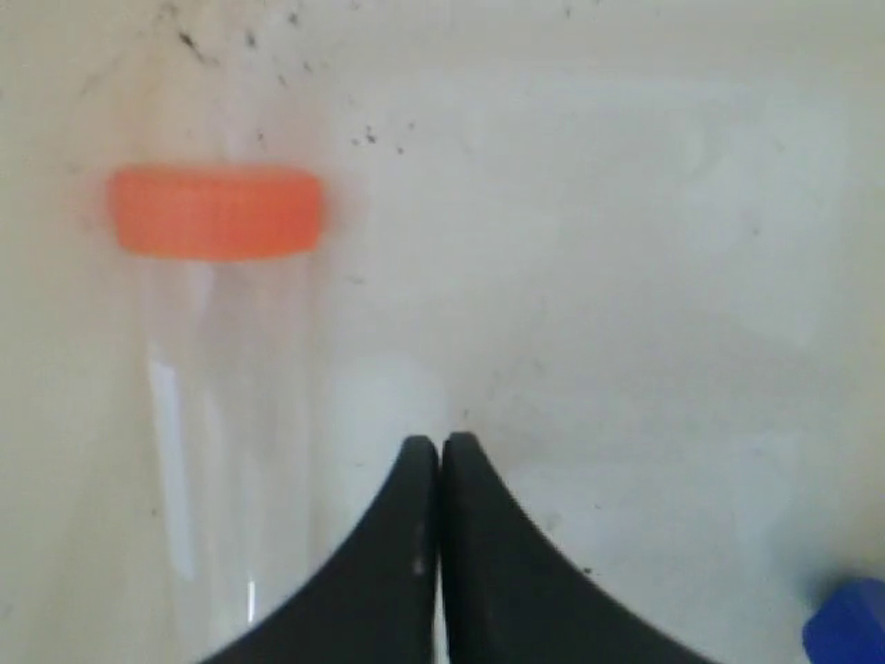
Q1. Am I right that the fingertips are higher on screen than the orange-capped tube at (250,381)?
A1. No.

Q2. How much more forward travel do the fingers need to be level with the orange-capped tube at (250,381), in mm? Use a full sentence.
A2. The forward distance from the fingertips along the gripper's pointing direction to the orange-capped tube at (250,381) is 28 millimetres.

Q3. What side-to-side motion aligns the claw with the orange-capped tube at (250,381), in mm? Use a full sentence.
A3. Compared with the fingertips, the orange-capped tube at (250,381) sits off to the side by 39 millimetres to the left.

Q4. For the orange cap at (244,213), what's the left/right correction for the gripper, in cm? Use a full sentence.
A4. The left/right displacement of the orange cap at (244,213) relative to the tool tip is 3.2 centimetres to the left.

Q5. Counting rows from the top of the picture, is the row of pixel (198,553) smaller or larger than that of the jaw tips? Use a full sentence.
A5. The row number is larger for pixel (198,553).

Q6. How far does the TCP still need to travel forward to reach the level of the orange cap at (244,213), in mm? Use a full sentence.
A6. Looking down the gripper's axis, the fingertips are behind the orange cap at (244,213) by 12 millimetres.

